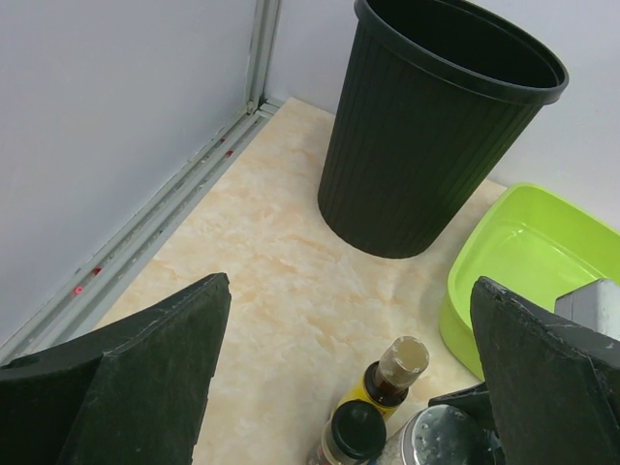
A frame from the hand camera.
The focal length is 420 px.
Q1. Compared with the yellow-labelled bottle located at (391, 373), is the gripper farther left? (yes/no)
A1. yes

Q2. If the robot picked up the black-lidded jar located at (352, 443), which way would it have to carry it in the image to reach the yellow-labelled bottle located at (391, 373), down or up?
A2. up

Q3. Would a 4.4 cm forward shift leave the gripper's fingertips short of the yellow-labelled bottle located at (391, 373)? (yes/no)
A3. no

